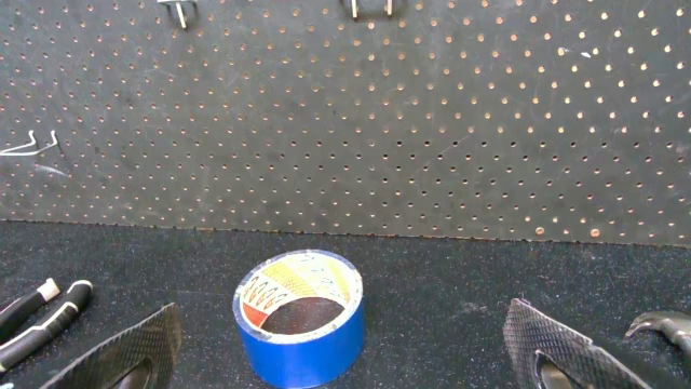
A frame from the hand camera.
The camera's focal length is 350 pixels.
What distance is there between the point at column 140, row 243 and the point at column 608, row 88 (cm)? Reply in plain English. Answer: The actual distance between the point at column 140, row 243 and the point at column 608, row 88 is close to 48.1 cm.
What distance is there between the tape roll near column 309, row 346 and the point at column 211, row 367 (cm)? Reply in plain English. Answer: The actual distance between the tape roll near column 309, row 346 and the point at column 211, row 367 is close to 8.7 cm.
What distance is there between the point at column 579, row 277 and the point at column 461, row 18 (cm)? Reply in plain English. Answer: The actual distance between the point at column 579, row 277 and the point at column 461, row 18 is close to 24.6 cm.
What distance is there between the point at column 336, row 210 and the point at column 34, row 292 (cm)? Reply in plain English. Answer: The actual distance between the point at column 336, row 210 and the point at column 34, row 292 is close to 28.9 cm.
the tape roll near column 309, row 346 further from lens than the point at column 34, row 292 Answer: No.
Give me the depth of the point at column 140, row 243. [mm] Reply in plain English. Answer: The range from the camera to the point at column 140, row 243 is 395 mm.
